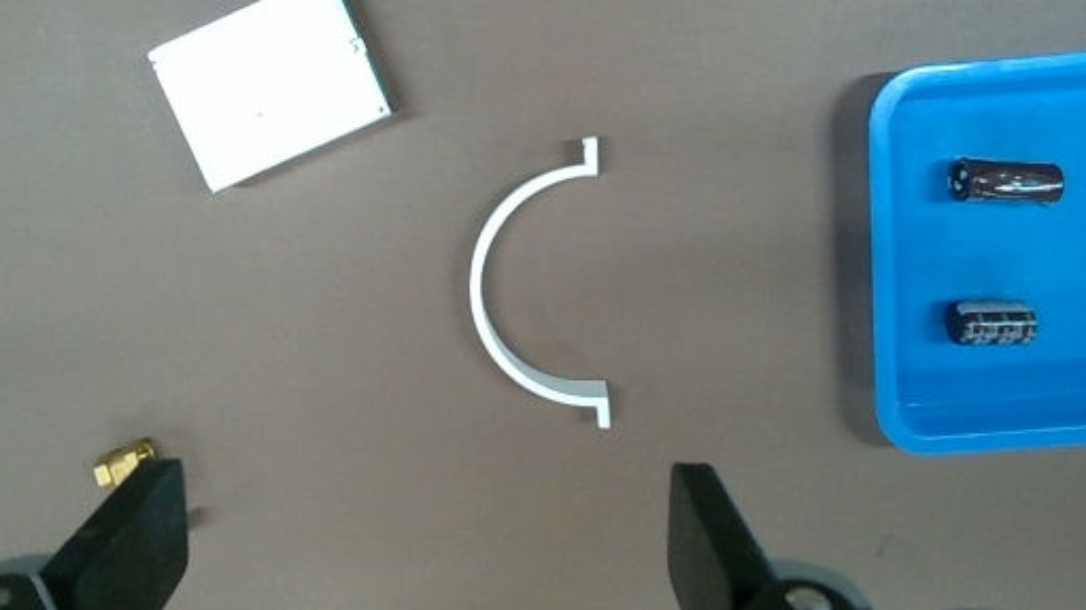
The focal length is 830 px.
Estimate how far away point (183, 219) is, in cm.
58.0
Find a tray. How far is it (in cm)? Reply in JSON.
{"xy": [1074, 260], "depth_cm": 56.9}
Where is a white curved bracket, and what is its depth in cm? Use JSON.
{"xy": [564, 390], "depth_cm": 56.8}
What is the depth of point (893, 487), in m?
0.593
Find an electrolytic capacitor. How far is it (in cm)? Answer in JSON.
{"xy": [974, 177], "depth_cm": 54.2}
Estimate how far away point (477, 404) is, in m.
0.591
